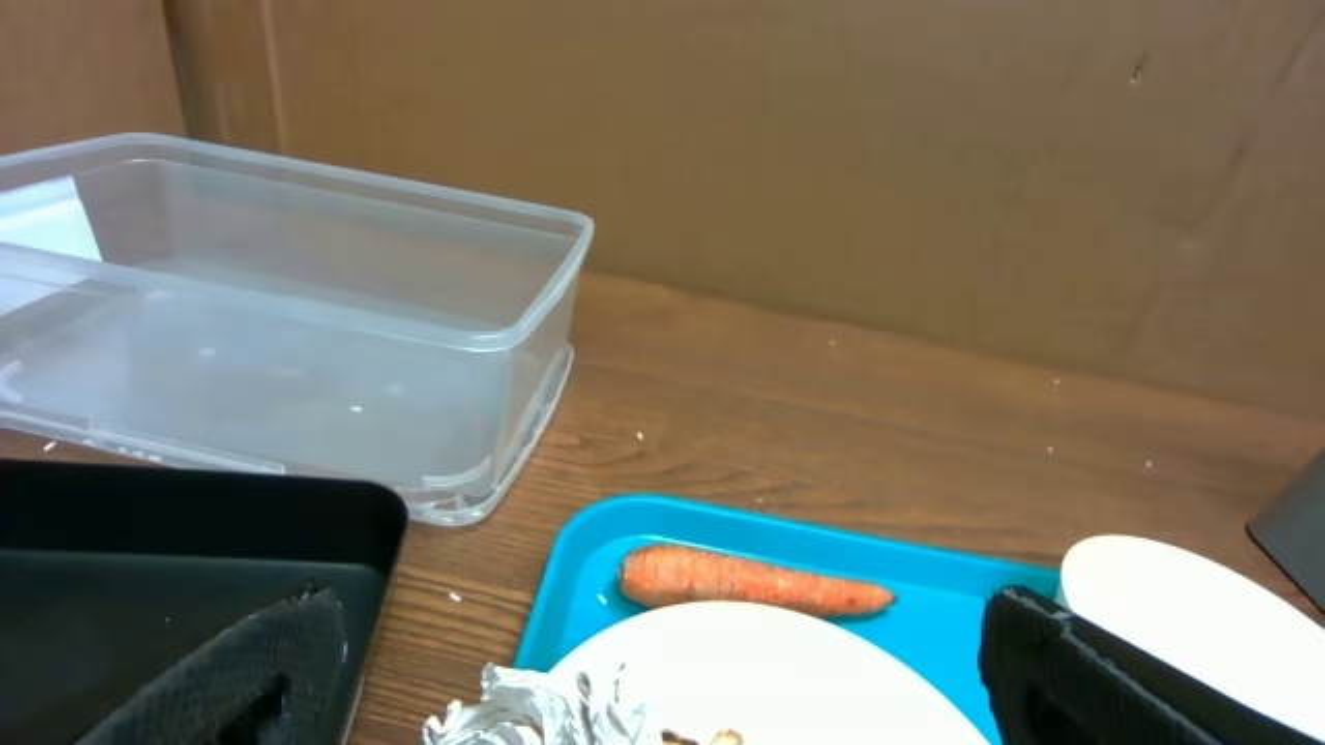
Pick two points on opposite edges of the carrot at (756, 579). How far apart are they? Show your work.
Actual size ≈ 12.5 cm
Endpoints: (618, 573), (882, 586)
Size in pixels = √((882 - 618)² + (586 - 573)²) = 264 px
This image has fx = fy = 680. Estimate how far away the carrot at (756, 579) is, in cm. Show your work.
Depth = focal length · actual size / size in pixels = 680 · 12.5 / 264 = 32.2 cm
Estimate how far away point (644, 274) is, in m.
0.616
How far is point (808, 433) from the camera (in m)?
0.441
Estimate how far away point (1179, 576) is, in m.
0.302
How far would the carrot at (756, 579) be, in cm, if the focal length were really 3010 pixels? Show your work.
Depth = focal length · actual size / size in pixels = 3010 · 12.5 / 264 = 142.5 cm
